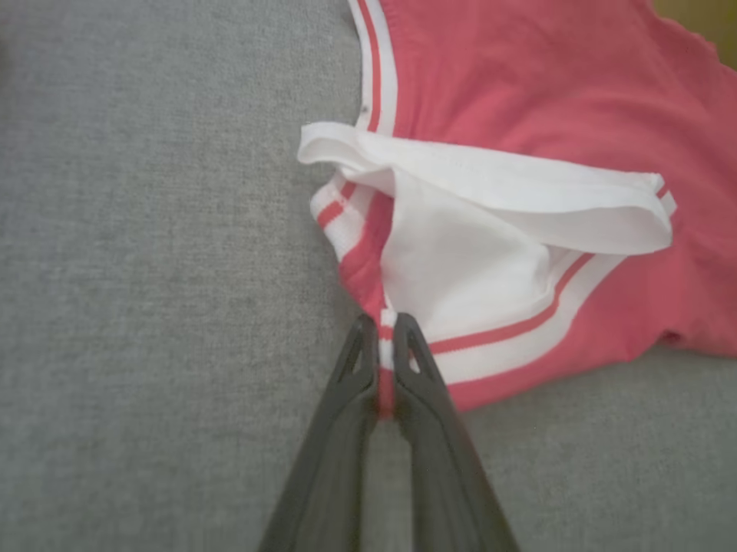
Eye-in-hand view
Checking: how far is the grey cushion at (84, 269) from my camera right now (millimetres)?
104mm.

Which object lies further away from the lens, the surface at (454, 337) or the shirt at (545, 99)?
The shirt at (545, 99).

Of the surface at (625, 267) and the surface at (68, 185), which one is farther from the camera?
The surface at (625, 267).

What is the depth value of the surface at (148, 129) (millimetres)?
127mm.

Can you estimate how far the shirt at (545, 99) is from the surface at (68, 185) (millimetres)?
205mm.

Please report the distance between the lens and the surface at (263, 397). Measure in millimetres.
106mm.

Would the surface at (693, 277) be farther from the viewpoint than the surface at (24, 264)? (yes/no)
Yes.

